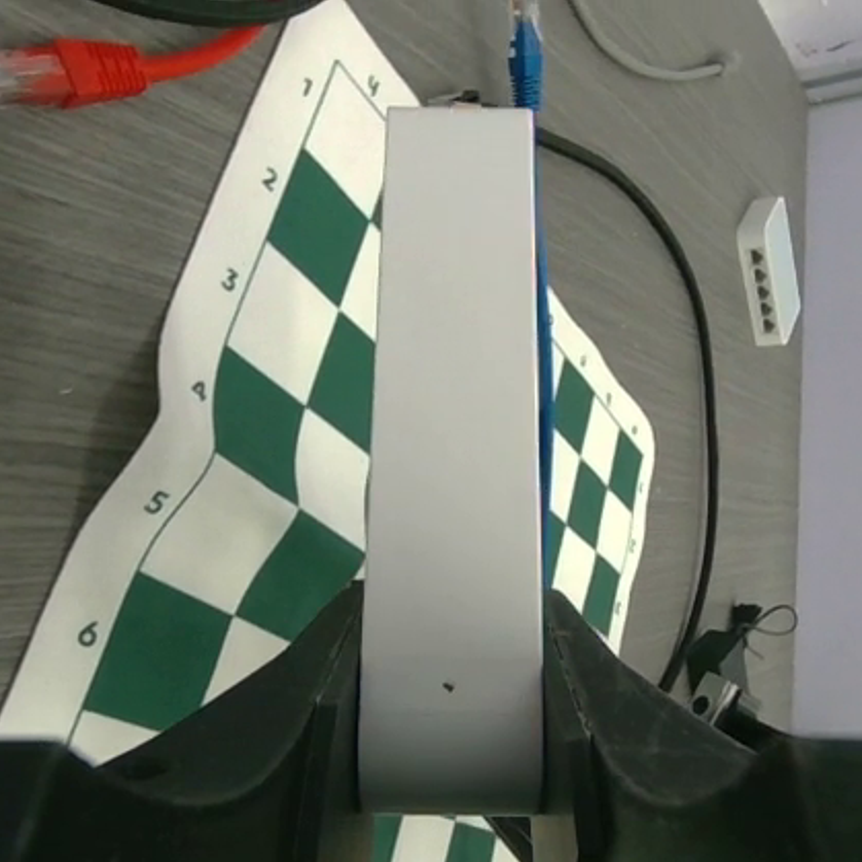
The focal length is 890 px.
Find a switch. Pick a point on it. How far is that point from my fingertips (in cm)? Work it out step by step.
Where the fingertips would meet: pixel (445, 603), depth ≈ 14.9 cm
Switch: pixel (453, 410), depth ≈ 12.2 cm
Ahead = object depth - fingertip depth = 12.2 - 14.9 = -2.7 cm
Right of the fingertips ≈ 0.2 cm
Down from the fingertips ≈ -3.0 cm
Straight-line distance = √(ahead² + right² + down²) = √((-2.7)² + 0.2² + (-3.0)²) = 4.0 cm
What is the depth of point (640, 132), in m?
0.52
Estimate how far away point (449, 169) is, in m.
0.13
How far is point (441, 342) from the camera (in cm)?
12.5
